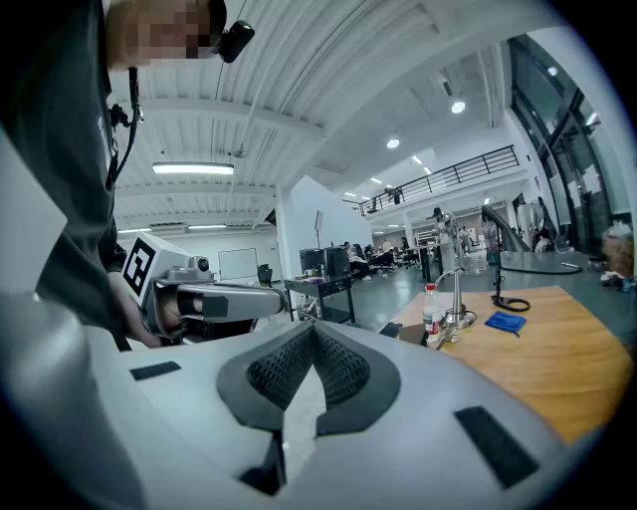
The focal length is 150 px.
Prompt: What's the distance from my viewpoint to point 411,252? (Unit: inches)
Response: 161.0 in

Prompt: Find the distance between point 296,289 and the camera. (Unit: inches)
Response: 79.4 in

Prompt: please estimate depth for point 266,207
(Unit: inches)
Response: 153.6 in

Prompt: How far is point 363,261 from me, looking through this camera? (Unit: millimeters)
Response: 3841 mm

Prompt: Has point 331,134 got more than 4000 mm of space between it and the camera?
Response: no

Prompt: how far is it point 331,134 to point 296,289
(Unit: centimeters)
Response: 211.9 cm

